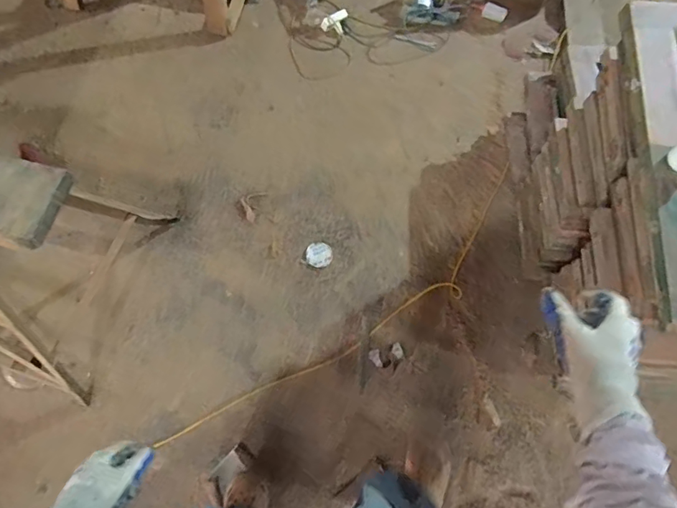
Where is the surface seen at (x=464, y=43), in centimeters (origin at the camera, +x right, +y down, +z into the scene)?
(51.0, -85.4, 193.1)

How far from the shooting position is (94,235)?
152.7 cm

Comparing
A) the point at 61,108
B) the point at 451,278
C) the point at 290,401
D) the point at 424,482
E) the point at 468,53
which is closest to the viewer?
the point at 424,482

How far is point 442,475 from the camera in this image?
129.8cm

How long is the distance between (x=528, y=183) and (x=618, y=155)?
50.7 centimetres

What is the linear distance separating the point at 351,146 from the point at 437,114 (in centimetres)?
37.0

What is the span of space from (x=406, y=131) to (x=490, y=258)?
0.56 m

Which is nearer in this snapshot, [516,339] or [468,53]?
[516,339]

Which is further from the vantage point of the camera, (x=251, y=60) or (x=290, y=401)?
(x=251, y=60)

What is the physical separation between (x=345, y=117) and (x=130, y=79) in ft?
2.71

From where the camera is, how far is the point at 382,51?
188.1 cm

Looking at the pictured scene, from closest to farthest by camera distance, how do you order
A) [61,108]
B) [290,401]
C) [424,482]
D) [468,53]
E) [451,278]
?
[424,482]
[290,401]
[451,278]
[61,108]
[468,53]

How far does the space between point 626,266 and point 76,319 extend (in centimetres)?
145.5

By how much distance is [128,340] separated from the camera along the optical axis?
1432 mm

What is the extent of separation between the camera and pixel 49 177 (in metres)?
0.85

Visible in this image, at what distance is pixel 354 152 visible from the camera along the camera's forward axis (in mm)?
1707

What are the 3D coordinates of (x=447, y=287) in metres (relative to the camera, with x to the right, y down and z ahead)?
(0.354, 0.108, 1.542)

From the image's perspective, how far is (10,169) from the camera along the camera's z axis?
0.86 m

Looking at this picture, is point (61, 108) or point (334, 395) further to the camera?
point (61, 108)

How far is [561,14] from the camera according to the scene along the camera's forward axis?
6.600 ft

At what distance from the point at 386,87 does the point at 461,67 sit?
325mm

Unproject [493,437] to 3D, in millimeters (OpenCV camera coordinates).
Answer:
(463, 549, 1424)

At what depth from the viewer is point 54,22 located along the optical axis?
1.85 m
